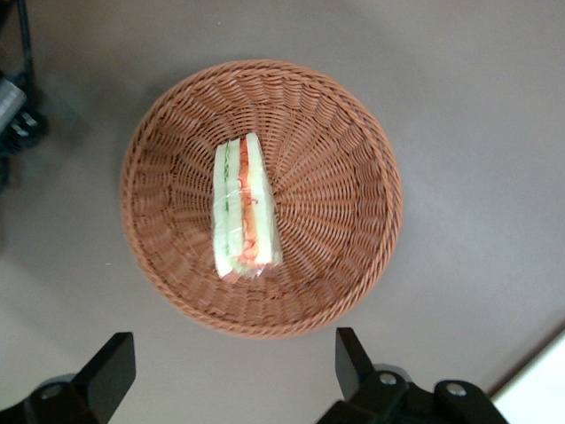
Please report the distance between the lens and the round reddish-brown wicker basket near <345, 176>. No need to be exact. 39 centimetres
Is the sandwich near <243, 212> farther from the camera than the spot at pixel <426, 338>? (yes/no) No
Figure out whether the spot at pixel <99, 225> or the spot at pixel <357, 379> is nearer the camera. The spot at pixel <357, 379>
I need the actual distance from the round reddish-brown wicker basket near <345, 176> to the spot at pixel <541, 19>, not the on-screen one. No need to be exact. 25 centimetres
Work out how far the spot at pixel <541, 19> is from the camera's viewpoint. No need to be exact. 36 centimetres
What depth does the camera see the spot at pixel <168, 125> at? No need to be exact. 36 centimetres
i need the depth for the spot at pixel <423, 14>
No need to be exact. 36 centimetres
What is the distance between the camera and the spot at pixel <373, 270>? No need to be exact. 36 centimetres
